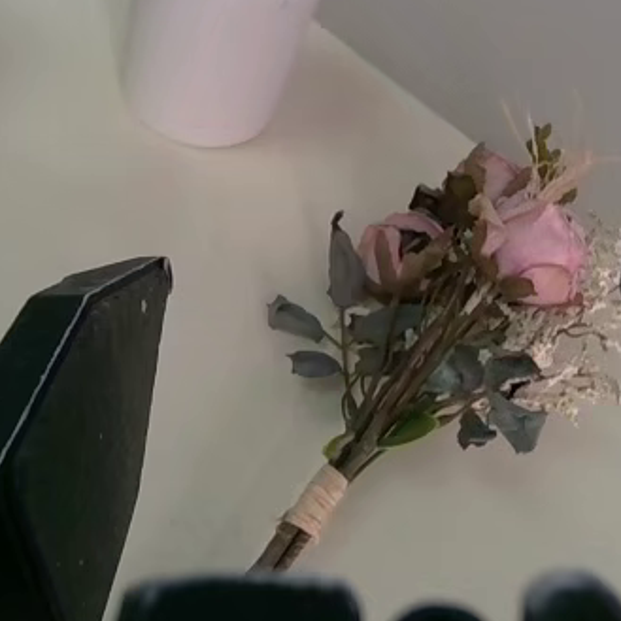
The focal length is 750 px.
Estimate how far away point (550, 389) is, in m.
0.29
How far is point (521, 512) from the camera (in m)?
0.29
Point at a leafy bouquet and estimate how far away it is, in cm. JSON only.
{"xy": [478, 302], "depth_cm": 28.4}
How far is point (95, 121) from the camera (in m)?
0.34
